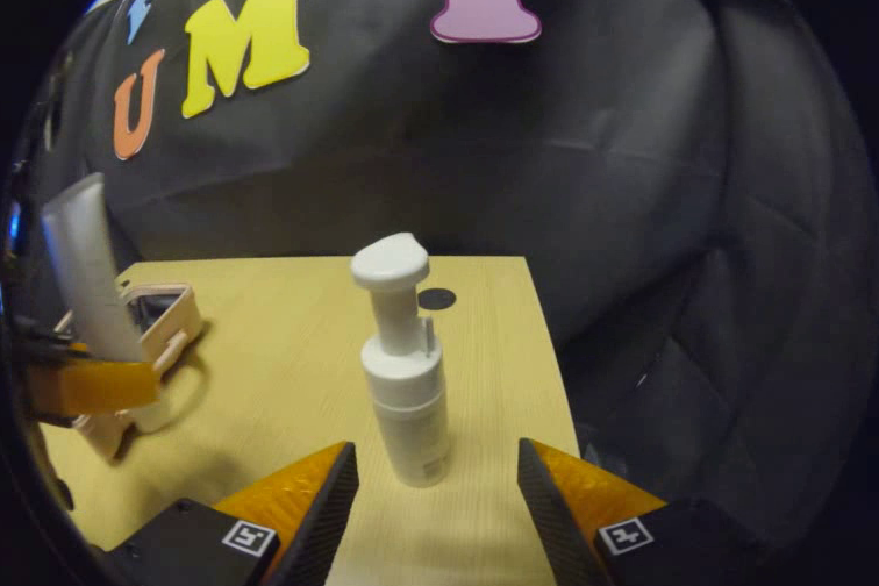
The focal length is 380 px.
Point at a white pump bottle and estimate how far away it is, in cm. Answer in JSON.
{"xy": [404, 372], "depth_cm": 20.2}
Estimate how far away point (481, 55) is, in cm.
48.1
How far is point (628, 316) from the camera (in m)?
0.754
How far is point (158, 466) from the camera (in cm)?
29.4
